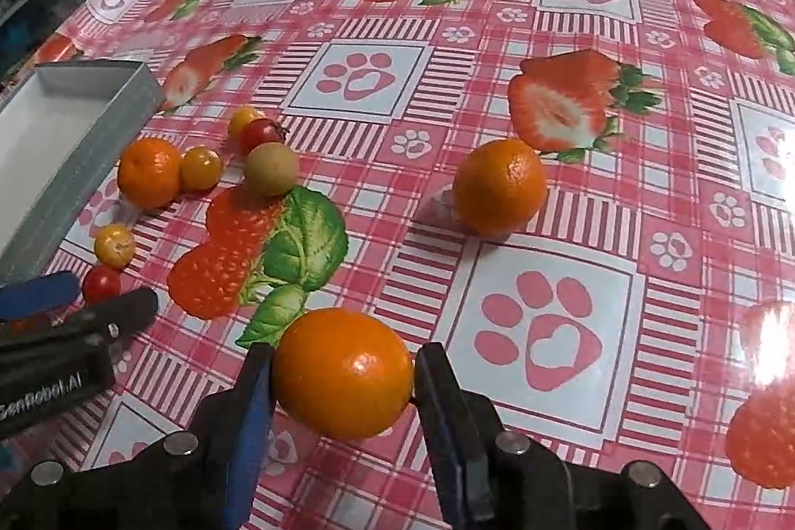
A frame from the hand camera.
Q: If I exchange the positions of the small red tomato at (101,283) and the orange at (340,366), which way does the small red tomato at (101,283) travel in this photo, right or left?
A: right
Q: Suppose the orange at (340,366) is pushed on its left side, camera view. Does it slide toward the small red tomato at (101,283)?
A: no
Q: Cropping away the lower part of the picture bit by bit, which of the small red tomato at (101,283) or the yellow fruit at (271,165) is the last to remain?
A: the yellow fruit
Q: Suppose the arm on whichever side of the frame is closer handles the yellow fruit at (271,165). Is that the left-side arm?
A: yes
